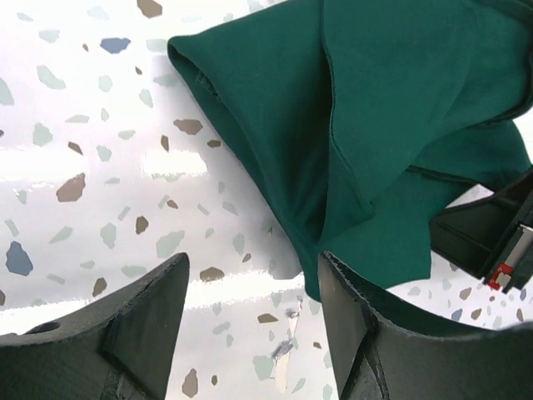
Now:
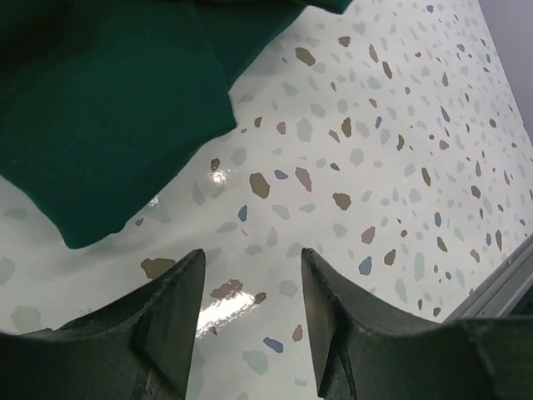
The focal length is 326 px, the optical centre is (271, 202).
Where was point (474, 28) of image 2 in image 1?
out of view
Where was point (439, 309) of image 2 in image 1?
hidden
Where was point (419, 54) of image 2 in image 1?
out of view
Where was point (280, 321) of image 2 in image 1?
hidden
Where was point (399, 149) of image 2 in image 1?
hidden
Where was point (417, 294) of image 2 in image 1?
hidden
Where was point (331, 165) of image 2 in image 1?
hidden
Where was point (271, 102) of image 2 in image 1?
hidden
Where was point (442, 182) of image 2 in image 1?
out of view
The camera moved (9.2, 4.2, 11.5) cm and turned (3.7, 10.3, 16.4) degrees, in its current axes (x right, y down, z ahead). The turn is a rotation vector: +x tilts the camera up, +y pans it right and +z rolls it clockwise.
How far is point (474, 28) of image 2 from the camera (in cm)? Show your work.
In image 1: out of view, so can't triangulate
Estimated depth ≈ 48.8 cm
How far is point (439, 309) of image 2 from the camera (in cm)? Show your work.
In image 1: hidden, so can't triangulate
Estimated depth ≈ 30.4 cm
